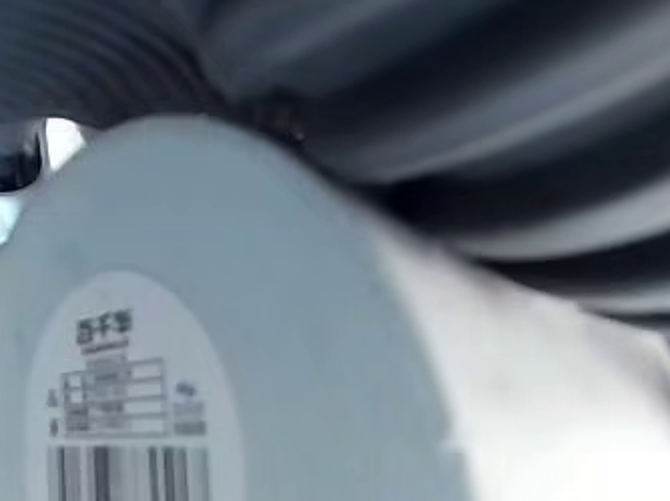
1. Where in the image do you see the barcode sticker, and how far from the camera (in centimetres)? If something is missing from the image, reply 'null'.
x=123, y=463, 7.1 centimeters
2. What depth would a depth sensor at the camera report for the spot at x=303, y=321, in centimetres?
Around 6.1 centimeters
